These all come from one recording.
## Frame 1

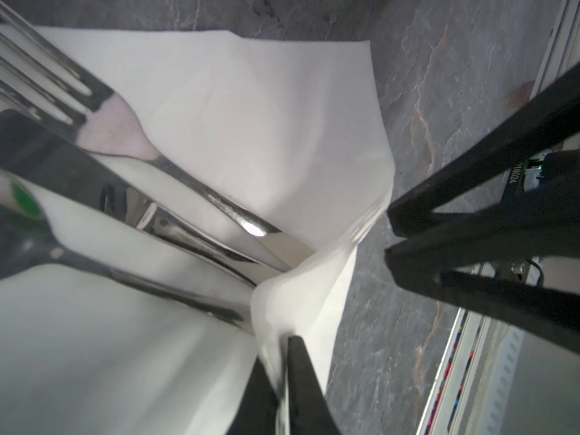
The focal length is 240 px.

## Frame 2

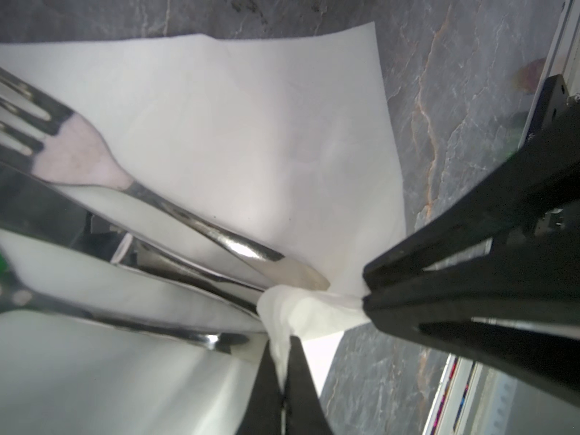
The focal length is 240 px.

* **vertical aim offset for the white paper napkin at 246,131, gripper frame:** 7.0 cm up
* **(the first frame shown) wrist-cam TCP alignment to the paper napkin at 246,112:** 1.3 cm left and 7.6 cm up
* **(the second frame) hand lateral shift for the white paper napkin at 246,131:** 1.2 cm left
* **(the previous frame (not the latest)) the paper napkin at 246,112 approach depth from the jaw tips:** 5.8 cm
